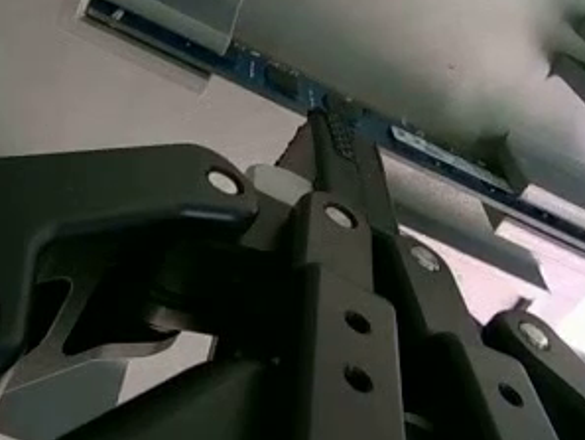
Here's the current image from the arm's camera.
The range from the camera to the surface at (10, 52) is 7.4 inches.
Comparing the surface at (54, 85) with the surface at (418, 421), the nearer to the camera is the surface at (418, 421).
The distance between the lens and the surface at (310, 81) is 7.3 inches.
